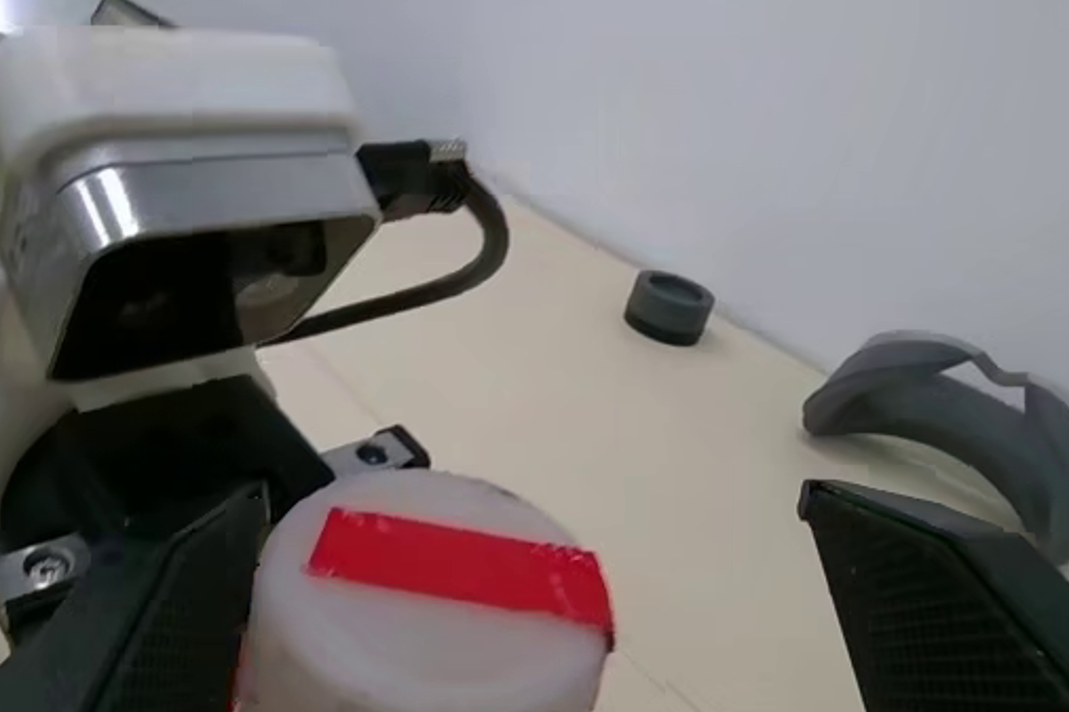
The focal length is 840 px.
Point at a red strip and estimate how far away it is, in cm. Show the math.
Pixel: (389, 552)
Edges: (321, 531), (608, 601)
Size in pixels = √((608 − 321)² + (601 − 531)²) = 295 px
True size ≈ 3.5 cm
Depth = focal length × true size / size in pixels = 840 × 3.5 / 295 = 10.0 cm
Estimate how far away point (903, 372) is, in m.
0.465
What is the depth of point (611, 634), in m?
0.097
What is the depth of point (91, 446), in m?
0.125
